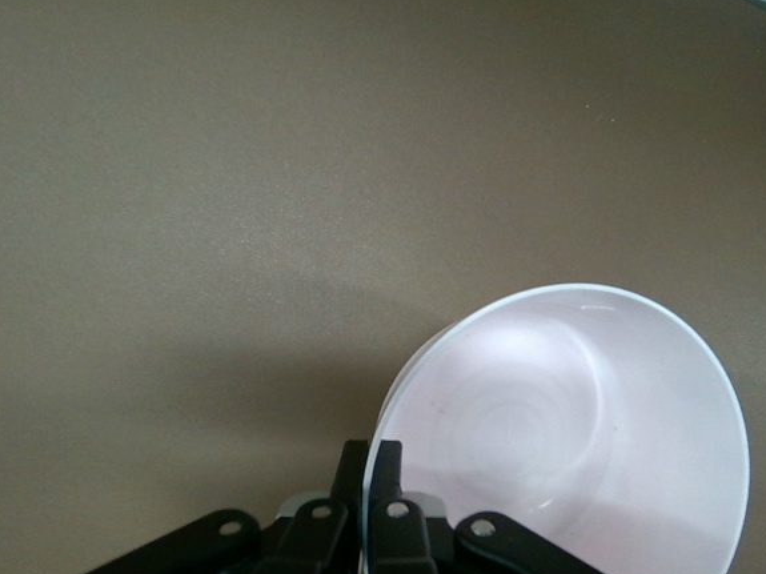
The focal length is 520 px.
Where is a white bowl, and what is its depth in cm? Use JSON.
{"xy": [573, 410], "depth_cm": 18.4}
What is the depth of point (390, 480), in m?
0.134
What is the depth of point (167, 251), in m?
0.216
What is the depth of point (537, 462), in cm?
18.5
